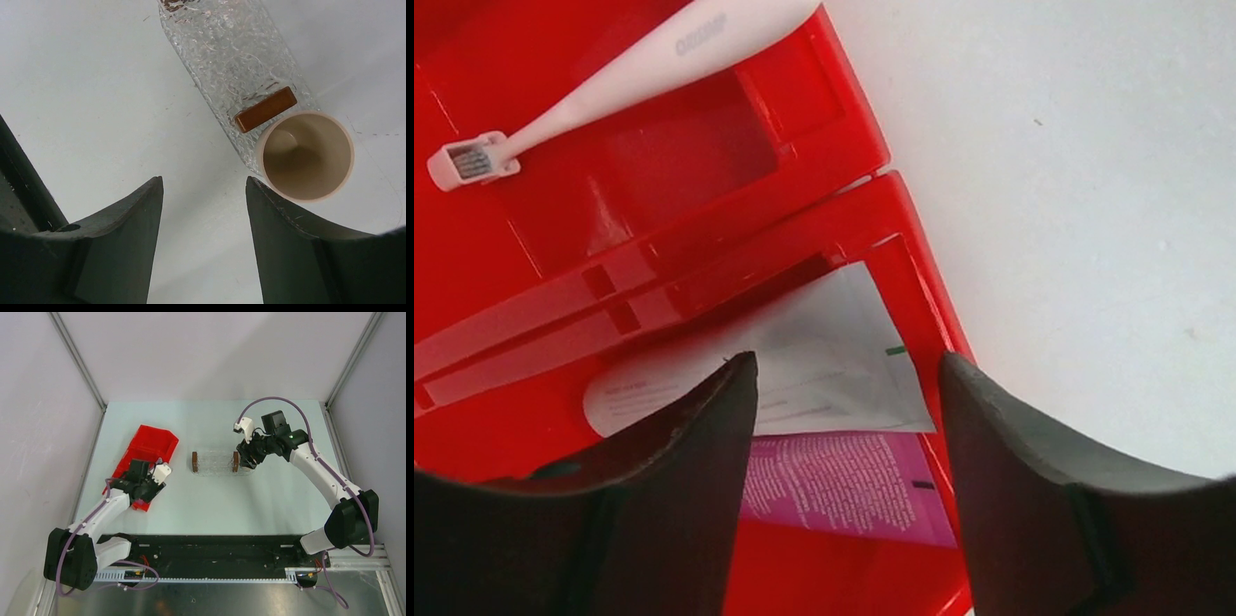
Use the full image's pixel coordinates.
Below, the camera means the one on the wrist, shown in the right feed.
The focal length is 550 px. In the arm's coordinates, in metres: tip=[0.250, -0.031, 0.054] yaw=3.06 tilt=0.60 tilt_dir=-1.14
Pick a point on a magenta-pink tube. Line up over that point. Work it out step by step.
Magenta-pink tube: pixel (836, 484)
Going straight down, the gripper lands at: (845, 350)
Gap right in the image ≈ -0.003 m
Gap up in the image ≈ -0.042 m
Image right, in the arm's axes = (cos(yaw), sin(yaw)) = (cos(3.06), sin(3.06)) = (-0.997, 0.082)
Image up, in the arm's axes = (-sin(yaw), cos(yaw)) = (-0.082, -0.997)
Move = gap right × image right + gap up × image up = -0.003 × (-0.997, 0.082) + (-0.042) × (-0.082, -0.997) = (0.006, 0.042) m
Target = tip + move = (0.250, -0.031) + (0.006, 0.042) = (0.256, 0.011) m
Length of the move = √(0.006² + 0.042²) = 0.042 m
Already lined up (within 0.02 m)? 0.042 ≥ 0.02, so no
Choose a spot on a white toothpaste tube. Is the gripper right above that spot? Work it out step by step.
White toothpaste tube: pixel (801, 366)
Going straight down, the gripper lands at: (845, 350)
Gap right in the image ≈ -0.011 m
Gap up in the image ≈ -0.002 m
Image right, in the arm's axes = (cos(yaw), sin(yaw)) = (cos(3.06), sin(3.06)) = (-0.997, 0.082)
Image up, in the arm's axes = (-sin(yaw), cos(yaw)) = (-0.082, -0.997)
Move = gap right × image right + gap up × image up = -0.011 × (-0.997, 0.082) + (-0.002) × (-0.082, -0.997) = (0.011, 0.001) m
Target = tip + move = (0.250, -0.031) + (0.011, 0.001) = (0.261, -0.030) m
Length of the move = √(0.011² + 0.001²) = 0.011 m
Lined up (within 0.02 m)? 0.011 < 0.02, so yes
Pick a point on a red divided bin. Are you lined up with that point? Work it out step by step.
Red divided bin: pixel (853, 155)
Going straight down, the gripper lands at: (845, 350)
Gap right in the image ≈ 0.004 m
Gap up in the image ≈ 0.053 m
Image right, in the arm's axes = (cos(yaw), sin(yaw)) = (cos(3.06), sin(3.06)) = (-0.997, 0.082)
Image up, in the arm's axes = (-sin(yaw), cos(yaw)) = (-0.082, -0.997)
Move = gap right × image right + gap up × image up = 0.004 × (-0.997, 0.082) + 0.053 × (-0.082, -0.997) = (-0.008, -0.053) m
Target = tip + move = (0.250, -0.031) + (-0.008, -0.053) = (0.242, -0.084) m
Length of the move = √((-0.008)² + (-0.053)²) = 0.054 m
Lined up (within 0.02 m)? 0.054 ≥ 0.02, so no
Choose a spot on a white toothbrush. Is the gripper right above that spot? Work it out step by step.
White toothbrush: pixel (668, 48)
Going straight down, the gripper lands at: (845, 350)
Gap right in the image ≈ -0.040 m
Gap up in the image ≈ 0.078 m
Image right, in the arm's axes = (cos(yaw), sin(yaw)) = (cos(3.06), sin(3.06)) = (-0.997, 0.082)
Image up, in the arm's axes = (-sin(yaw), cos(yaw)) = (-0.082, -0.997)
Move = gap right × image right + gap up × image up = -0.040 × (-0.997, 0.082) + 0.078 × (-0.082, -0.997) = (0.033, -0.081) m
Target = tip + move = (0.250, -0.031) + (0.033, -0.081) = (0.283, -0.112) m
Length of the move = √(0.033² + (-0.081)²) = 0.087 m
Lined up (within 0.02 m)? 0.087 ≥ 0.02, so no
